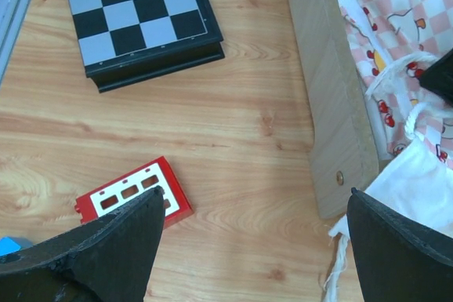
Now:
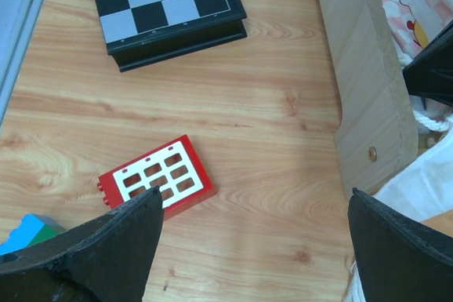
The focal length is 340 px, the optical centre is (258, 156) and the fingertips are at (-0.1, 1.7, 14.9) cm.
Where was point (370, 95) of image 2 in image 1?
[336, 122]
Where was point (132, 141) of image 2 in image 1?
[111, 162]
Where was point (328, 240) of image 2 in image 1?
[302, 258]
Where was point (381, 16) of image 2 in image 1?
[345, 47]
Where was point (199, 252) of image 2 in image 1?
[176, 271]
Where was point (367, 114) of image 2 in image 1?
[335, 139]
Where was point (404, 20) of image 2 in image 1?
[364, 50]
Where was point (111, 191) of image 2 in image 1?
[88, 212]
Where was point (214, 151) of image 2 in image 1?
[191, 171]
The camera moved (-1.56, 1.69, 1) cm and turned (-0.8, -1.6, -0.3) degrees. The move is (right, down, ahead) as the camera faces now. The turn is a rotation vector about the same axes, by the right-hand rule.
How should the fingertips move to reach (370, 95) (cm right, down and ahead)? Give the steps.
In image 1: (336, 122)
Lens distortion: small
With the camera's turn undone = (336, 122) rotated by (0.8, 1.6, 0.3) degrees = (346, 117)
Disparity in x = 346 - 370 = -24 px
Pixels from centre = 346 - 258 = 88 px
Depth = (focal length * move right - pixels from centre * move ahead) / disparity = (340 * (-1.56) - 88 * 1) / (-24) = (-530.4 - 88) / (-24) = -618.4 / (-24) = 25.8 cm
Right of the camera = (x - centre x) * depth / focal length = (370 - 258) * 25.8 / 340 = 8.5 cm
Down from the camera = (y - centre y) * depth / focal length = (95 - 156) * 25.8 / 340 = -4.6 cm
From the fingertips = (right, down, depth) - fingertips = (8.5, -4.6, 25.8) - (-0.1, 1.7, 14.9) = (8.6, -6.3, 10.9) cm
Is that point where the fingertips would close? no
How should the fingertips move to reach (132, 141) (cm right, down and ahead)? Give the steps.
In image 1: (111, 162)
Lens distortion: small
With the camera's turn undone = (111, 162) rotated by (0.8, 1.6, 0.3) degrees = (122, 156)
Disparity in y = 156 - 141 = 15 px
Pixels from centre = 156 - 156 = 0 px
Depth = (focal length * move down - pixels from centre * move ahead) / disparity = (340 * 1.69 - 0 * 1) / 15 = (574.6 - 0) / 15 = 574.6 / 15 = 38.3 cm
Right of the camera = (x - centre x) * depth / focal length = (132 - 258) * 38.3 / 340 = -14.2 cm
Down from the camera = (y - centre y) * depth / focal length = (141 - 156) * 38.3 / 340 = -1.7 cm
From the fingertips = (right, down, depth) - fingertips = (-14.2, -1.7, 38.3) - (-0.1, 1.7, 14.9) = (-14.1, -3.4, 23.4) cm
Is that point where the fingertips would close? no
